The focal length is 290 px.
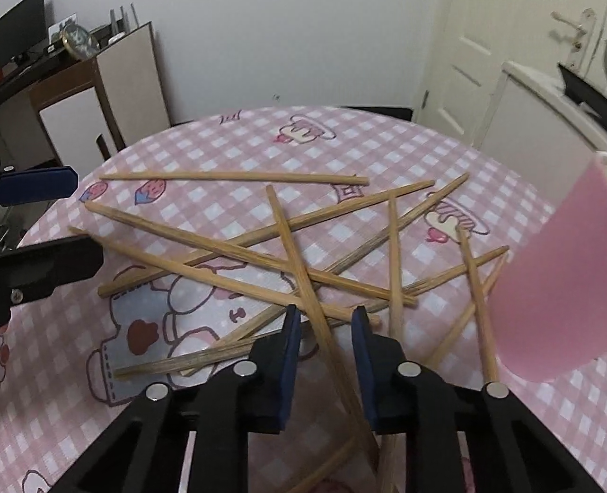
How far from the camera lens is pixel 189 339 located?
0.14 metres

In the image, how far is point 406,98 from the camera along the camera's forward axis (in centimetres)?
145.2

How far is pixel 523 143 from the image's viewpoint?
34.0cm

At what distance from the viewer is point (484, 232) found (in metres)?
0.18

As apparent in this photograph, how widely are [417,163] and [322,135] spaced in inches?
3.45

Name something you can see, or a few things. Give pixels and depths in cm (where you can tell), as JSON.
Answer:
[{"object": "pink holder", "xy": [581, 284]}, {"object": "checked tablecloth", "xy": [241, 147], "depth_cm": 23.8}]

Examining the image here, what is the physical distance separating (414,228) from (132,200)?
211 mm

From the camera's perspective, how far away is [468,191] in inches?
8.25

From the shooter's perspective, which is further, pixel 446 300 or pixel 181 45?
pixel 181 45

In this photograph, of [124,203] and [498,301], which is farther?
[124,203]

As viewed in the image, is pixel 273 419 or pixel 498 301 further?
pixel 498 301

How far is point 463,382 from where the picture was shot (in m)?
0.12

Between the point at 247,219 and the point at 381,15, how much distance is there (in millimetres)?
1449

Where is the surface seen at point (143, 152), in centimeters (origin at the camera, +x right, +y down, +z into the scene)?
(-15.4, -8.8, 23.8)

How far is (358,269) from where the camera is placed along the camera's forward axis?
0.543 feet

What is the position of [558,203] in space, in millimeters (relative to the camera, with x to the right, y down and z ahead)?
(359, -60, 295)

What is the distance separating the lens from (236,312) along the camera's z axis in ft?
0.49

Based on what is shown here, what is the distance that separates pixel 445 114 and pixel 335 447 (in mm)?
1511
